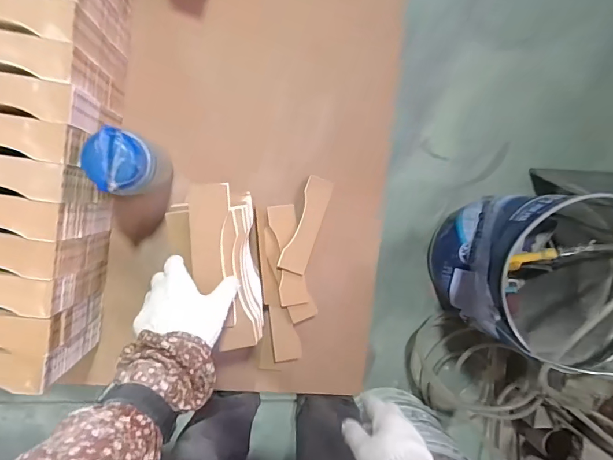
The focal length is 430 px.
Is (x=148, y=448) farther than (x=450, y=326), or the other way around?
(x=450, y=326)

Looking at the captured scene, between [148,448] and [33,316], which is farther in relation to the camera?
[33,316]

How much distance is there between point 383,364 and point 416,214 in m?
0.373

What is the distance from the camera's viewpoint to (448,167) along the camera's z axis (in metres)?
1.033

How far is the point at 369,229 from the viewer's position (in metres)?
0.832

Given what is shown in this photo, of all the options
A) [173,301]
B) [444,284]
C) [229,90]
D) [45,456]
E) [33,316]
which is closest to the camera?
[45,456]

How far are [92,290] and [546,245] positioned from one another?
0.877m

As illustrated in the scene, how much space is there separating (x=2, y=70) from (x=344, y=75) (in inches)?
20.75

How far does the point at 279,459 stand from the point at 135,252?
1.980 feet

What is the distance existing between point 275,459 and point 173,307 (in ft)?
2.368

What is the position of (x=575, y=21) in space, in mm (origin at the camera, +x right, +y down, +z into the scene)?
(625, -486, 999)

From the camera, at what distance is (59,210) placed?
57.2 cm

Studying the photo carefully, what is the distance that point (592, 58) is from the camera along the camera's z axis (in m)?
1.004

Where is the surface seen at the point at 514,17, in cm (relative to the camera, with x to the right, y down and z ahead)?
(48.3, -49.2, 99.5)

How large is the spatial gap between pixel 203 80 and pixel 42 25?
0.291 m

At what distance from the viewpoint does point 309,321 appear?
33.81 inches

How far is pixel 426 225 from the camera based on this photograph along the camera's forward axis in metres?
1.034

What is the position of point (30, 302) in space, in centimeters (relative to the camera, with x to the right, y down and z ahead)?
(-36.4, 9.6, 56.6)

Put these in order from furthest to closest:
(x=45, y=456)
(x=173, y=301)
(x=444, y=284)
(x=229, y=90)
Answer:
(x=444, y=284) → (x=229, y=90) → (x=173, y=301) → (x=45, y=456)

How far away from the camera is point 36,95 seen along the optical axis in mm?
552

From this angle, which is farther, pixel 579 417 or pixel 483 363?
pixel 483 363

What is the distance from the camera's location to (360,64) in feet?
2.586

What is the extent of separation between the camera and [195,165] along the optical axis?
805 mm
